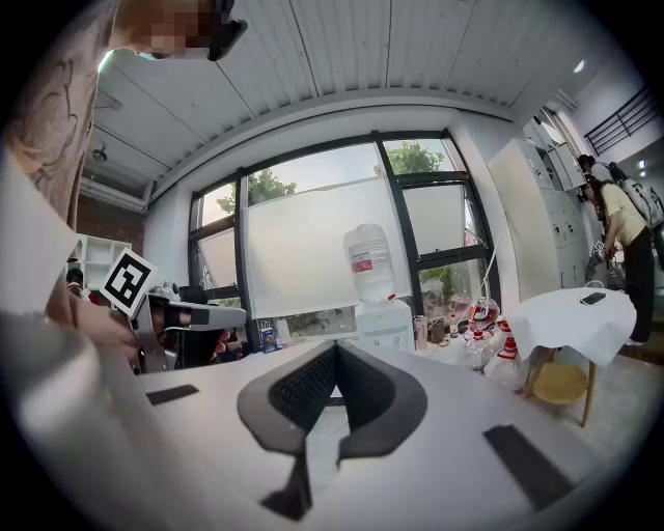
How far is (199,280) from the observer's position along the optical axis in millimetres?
1692

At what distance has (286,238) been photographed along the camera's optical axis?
156.6 centimetres

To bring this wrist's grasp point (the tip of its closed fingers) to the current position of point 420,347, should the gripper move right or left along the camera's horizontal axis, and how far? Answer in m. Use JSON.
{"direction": "right", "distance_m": 0.685}

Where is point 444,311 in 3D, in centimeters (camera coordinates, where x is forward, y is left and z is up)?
(145.2, -116.5, -50.2)

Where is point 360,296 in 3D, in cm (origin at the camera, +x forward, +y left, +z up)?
(92.5, -15.1, -18.8)

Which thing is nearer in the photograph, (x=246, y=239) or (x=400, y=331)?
(x=400, y=331)

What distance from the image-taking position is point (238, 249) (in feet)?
5.088

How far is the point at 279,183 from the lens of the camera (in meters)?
1.643

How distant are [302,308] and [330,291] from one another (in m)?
0.327

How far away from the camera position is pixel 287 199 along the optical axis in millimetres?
1600

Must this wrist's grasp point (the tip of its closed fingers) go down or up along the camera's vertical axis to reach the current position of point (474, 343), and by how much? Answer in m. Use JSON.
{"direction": "down", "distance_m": 0.519}

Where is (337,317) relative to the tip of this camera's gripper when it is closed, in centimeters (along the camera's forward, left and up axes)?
(137.5, -3.1, -46.3)

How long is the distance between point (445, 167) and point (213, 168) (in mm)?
2820

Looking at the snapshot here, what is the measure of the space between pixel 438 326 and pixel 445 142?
215.4 cm

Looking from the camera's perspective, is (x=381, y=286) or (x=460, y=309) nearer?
(x=381, y=286)

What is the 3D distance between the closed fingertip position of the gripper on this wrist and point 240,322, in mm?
151

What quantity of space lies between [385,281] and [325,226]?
2.960 feet

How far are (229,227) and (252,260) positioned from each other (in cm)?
54.6

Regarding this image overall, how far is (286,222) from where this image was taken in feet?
5.182

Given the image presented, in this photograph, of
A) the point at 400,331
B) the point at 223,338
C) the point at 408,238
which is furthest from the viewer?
the point at 408,238

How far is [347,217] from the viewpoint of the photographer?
149.8 cm

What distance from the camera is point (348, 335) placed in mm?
1465

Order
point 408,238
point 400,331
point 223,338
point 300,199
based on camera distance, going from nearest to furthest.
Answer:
point 223,338 < point 400,331 < point 408,238 < point 300,199

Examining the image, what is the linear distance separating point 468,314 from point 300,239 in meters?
1.816

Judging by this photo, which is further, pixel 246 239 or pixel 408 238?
pixel 246 239

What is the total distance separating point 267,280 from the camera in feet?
5.141

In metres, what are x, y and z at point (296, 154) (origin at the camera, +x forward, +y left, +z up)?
(1.609, 0.460, 1.305)
